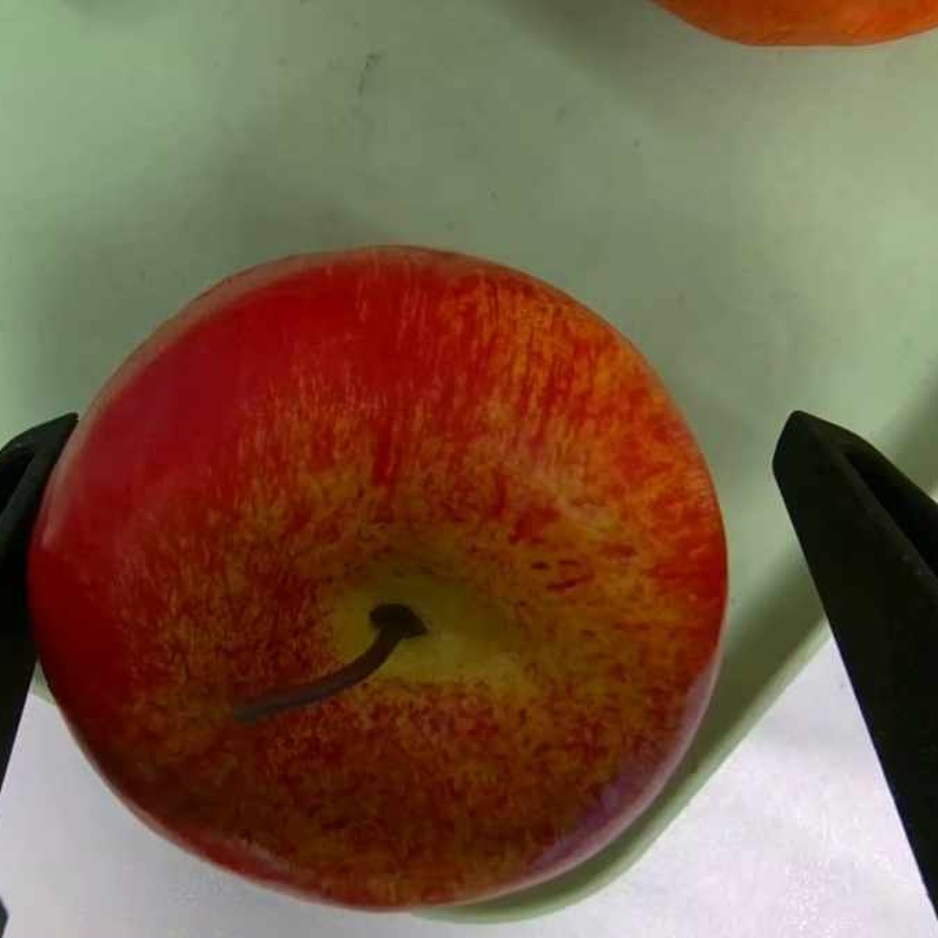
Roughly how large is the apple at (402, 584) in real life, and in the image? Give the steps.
Actual span ≈ 7.0 cm
Opposite edges: (80, 423), (692, 729)
Span in the image = √((692 - 80)² + (729 - 423)²) = 684 px
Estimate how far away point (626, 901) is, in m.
0.167
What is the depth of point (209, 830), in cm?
9.4
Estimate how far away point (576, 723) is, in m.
0.090
